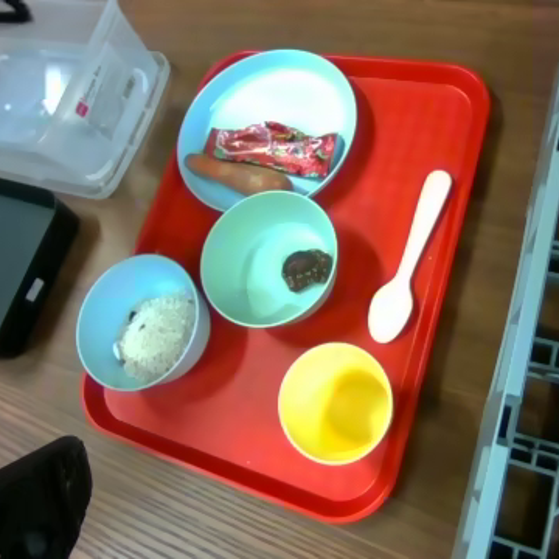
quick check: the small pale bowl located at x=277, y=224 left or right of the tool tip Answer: left
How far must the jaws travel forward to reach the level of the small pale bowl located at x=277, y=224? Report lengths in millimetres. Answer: about 357 mm
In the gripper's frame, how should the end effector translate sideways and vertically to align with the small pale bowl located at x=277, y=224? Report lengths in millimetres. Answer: left: 49 mm, down: 72 mm
